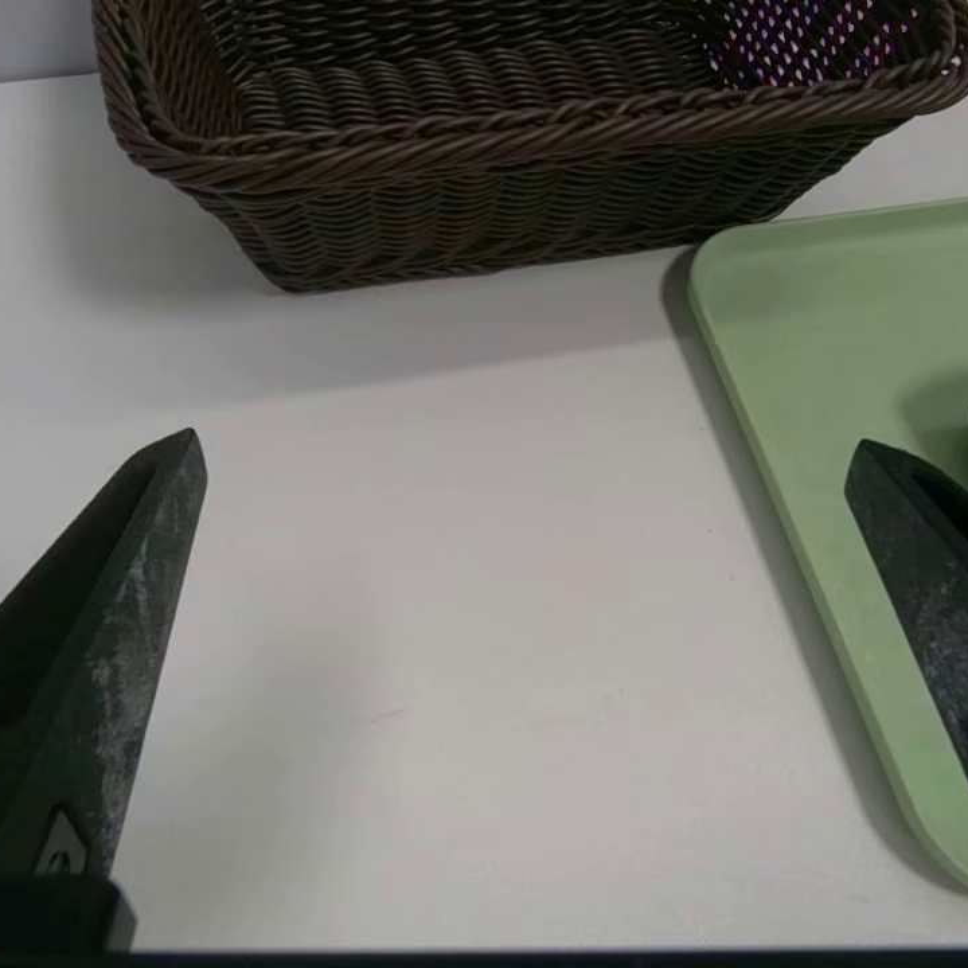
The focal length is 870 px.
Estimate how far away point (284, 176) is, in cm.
25.9
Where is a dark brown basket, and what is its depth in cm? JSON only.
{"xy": [412, 139], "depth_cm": 26.5}
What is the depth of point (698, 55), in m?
0.428
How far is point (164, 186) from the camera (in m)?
0.393
